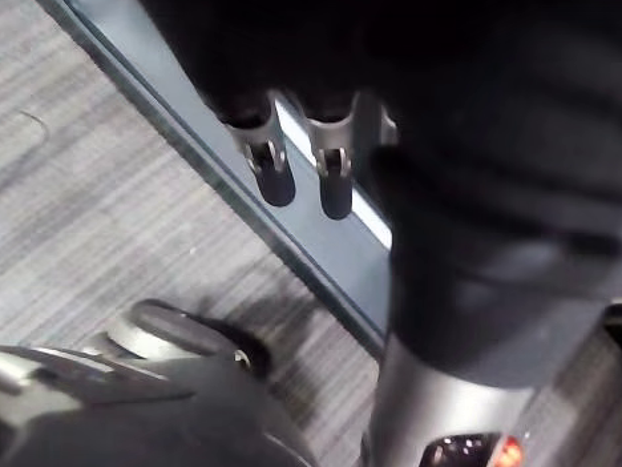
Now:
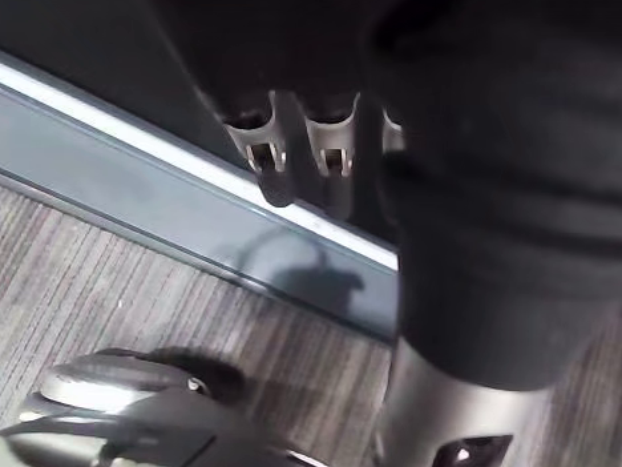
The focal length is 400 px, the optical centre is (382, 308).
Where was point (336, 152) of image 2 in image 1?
on the gripper
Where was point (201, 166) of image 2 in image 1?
hidden
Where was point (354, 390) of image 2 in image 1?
[358, 411]
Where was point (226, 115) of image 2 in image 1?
on the gripper
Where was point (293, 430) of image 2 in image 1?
[290, 425]
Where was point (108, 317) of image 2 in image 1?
[177, 257]
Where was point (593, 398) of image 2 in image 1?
out of view
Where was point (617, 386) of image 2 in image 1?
out of view
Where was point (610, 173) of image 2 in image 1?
on the gripper
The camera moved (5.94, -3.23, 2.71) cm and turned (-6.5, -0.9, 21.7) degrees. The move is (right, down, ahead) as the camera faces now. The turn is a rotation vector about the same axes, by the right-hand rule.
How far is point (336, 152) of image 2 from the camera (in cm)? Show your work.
Match in image 1: it moves with the camera, so can't triangulate
Estimated depth ≈ 15.1 cm
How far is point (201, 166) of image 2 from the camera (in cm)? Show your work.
Match in image 1: hidden, so can't triangulate
Estimated depth ≈ 40.0 cm
